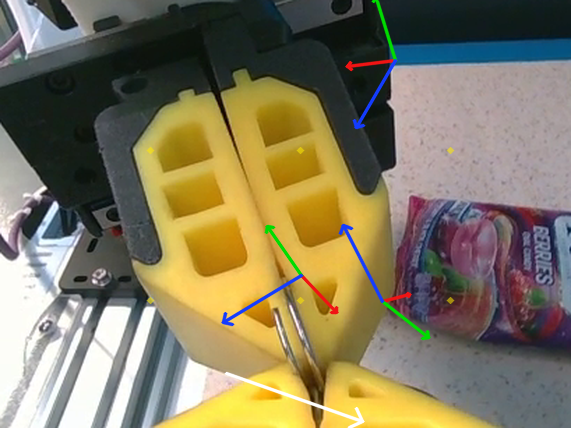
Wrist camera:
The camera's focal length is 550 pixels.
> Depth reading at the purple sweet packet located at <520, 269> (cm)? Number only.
36.1
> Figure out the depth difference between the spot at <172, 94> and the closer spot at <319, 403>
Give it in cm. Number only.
3.8
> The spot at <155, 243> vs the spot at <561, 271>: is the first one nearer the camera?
yes
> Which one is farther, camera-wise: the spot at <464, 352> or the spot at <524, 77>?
spot at <524, 77>
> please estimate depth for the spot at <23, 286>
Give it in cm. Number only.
43.3
